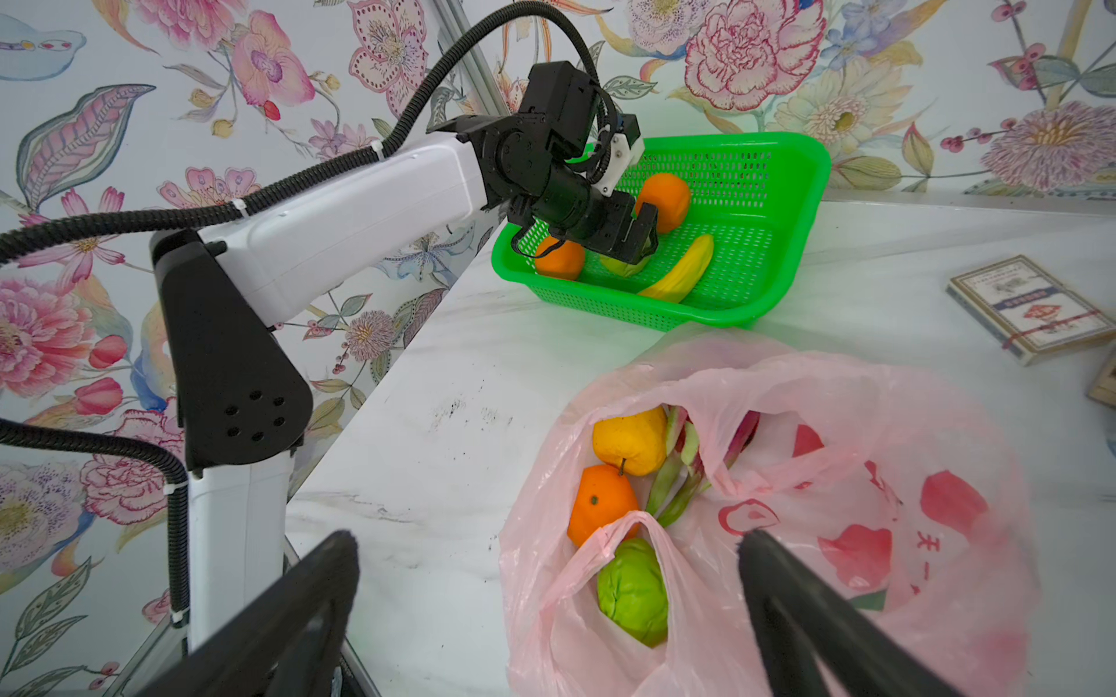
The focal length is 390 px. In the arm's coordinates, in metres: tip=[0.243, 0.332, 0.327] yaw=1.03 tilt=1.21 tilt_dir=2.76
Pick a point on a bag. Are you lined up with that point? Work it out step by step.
Bag: at (905, 423)
Going straight down, the gripper lands at: (667, 628)
Error right in the image ≈ 0.162 m
Error up in the image ≈ 0.087 m
Image right, in the arm's axes = (cos(yaw), sin(yaw)) = (cos(1.03), sin(1.03)) = (0.515, 0.857)
Image up, in the arm's axes = (-sin(yaw), cos(yaw)) = (-0.857, 0.515)
Move = error right × image right + error up × image up = 0.162 × (0.515, 0.857) + 0.087 × (-0.857, 0.515) = (0.009, 0.184) m
Goal = tip + move = (0.243, 0.332) + (0.009, 0.184) = (0.252, 0.516) m
Length of the move = √(0.009² + 0.184²) = 0.184 m
Lined up (within 0.02 m)? 0.184 ≥ 0.02, so no
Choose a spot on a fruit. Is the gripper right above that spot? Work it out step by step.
Fruit: at (631, 591)
Going straight down, the gripper lands at: (667, 628)
Error right in the image ≈ -0.032 m
Error up in the image ≈ 0.028 m
Image right, in the arm's axes = (cos(yaw), sin(yaw)) = (cos(1.03), sin(1.03)) = (0.515, 0.857)
Image up, in the arm's axes = (-sin(yaw), cos(yaw)) = (-0.857, 0.515)
Move = error right × image right + error up × image up = -0.032 × (0.515, 0.857) + 0.028 × (-0.857, 0.515) = (-0.040, -0.013) m
Goal = tip + move = (0.243, 0.332) + (-0.040, -0.013) = (0.203, 0.319) m
Length of the move = √((-0.040)² + (-0.013)²) = 0.042 m
Lined up (within 0.02 m)? 0.042 ≥ 0.02, so no
